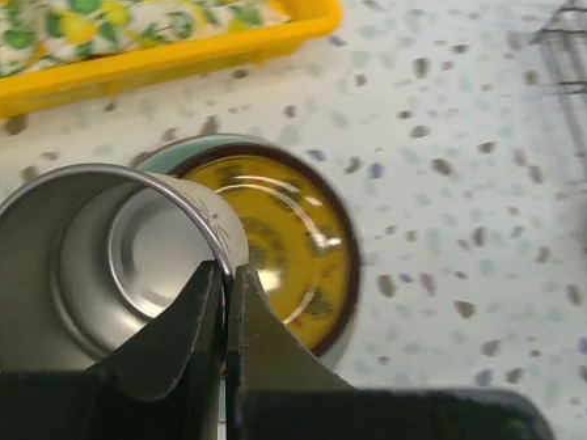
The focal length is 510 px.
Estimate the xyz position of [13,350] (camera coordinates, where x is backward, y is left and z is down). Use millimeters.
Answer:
(-149, 84, 39)

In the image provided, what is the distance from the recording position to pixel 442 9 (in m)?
0.529

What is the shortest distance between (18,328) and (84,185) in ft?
0.159

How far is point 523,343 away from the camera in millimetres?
462

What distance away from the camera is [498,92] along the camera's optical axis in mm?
529

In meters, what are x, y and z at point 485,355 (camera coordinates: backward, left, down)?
(-0.444, -0.160, 0.113)

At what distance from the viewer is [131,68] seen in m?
0.319

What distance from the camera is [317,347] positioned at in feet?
1.092

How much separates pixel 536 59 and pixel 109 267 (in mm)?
542

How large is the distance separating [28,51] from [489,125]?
0.417 metres

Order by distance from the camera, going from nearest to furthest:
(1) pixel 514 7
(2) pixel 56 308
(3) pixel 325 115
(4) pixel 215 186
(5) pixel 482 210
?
(2) pixel 56 308
(4) pixel 215 186
(3) pixel 325 115
(5) pixel 482 210
(1) pixel 514 7

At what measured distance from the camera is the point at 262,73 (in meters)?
0.427

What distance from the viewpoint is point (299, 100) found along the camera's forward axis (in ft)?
1.427

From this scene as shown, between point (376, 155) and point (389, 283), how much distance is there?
0.366 ft

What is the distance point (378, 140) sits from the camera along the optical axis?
45.6 cm

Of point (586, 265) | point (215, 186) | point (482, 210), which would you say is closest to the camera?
point (215, 186)

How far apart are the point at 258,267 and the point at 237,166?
0.069 metres

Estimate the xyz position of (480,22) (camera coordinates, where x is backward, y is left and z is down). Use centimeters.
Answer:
(-54.5, -19.8, -21.0)

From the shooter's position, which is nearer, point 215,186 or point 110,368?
point 110,368

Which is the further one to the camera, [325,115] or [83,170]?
[325,115]

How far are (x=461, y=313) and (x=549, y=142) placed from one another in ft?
0.726

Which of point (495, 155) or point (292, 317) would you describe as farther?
point (495, 155)

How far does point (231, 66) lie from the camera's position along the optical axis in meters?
0.411
